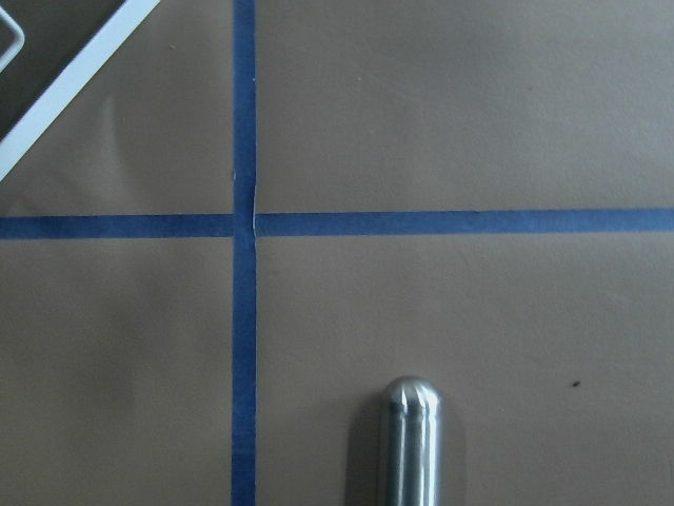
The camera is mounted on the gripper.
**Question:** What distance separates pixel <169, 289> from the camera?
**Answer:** 20.4 centimeters

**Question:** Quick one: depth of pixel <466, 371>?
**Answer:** 20.0 centimeters

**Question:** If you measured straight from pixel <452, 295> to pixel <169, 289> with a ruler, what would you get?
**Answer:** 11.8 centimeters

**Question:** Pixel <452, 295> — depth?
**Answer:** 20.3 centimeters

